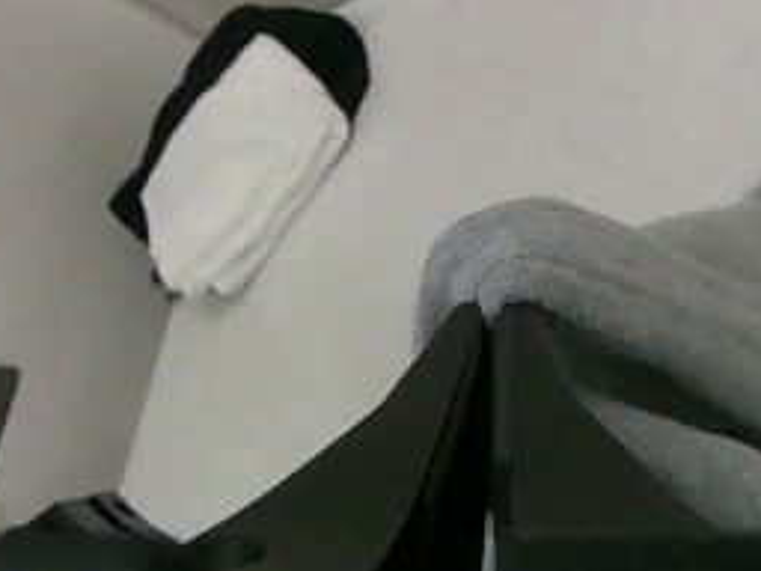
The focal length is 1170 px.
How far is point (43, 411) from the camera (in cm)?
86.6
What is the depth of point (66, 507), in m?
0.34
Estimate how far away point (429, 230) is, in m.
0.67
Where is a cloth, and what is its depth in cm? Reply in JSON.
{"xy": [248, 156], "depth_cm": 80.6}
